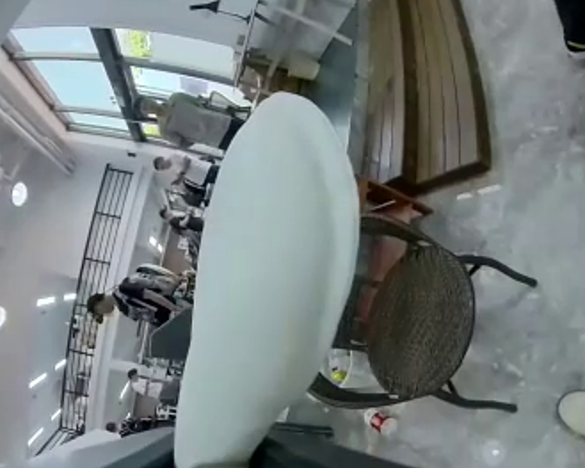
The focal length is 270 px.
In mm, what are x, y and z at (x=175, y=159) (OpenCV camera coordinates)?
(-1560, -1095, 3518)

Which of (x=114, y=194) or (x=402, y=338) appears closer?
(x=402, y=338)

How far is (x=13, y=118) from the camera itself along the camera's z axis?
10.586 feet

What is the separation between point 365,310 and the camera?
0.917m

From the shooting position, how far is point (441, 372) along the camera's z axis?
57.2 centimetres

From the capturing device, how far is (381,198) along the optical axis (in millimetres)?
1364

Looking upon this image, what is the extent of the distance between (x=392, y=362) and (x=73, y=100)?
621.5cm

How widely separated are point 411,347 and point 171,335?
107.2 centimetres

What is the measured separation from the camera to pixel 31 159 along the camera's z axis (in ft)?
13.422

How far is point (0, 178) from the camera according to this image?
10.946 feet

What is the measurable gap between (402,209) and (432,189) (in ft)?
0.621

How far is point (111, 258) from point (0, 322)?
289.0cm

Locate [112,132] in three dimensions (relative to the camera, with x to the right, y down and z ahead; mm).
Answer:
(-3719, -2435, 5045)

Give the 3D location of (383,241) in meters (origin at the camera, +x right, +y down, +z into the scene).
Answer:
(0.445, 0.025, 1.352)

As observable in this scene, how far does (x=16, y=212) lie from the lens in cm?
381.7

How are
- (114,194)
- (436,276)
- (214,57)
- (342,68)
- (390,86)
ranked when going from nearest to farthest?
(436,276), (390,86), (342,68), (214,57), (114,194)

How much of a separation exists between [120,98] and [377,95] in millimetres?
4282

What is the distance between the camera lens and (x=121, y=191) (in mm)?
5500

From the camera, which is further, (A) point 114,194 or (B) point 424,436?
(A) point 114,194

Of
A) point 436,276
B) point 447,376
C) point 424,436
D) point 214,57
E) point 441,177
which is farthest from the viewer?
point 214,57

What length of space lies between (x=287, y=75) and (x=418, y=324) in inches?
111.10

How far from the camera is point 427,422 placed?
0.902m

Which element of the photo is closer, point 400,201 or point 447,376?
point 447,376
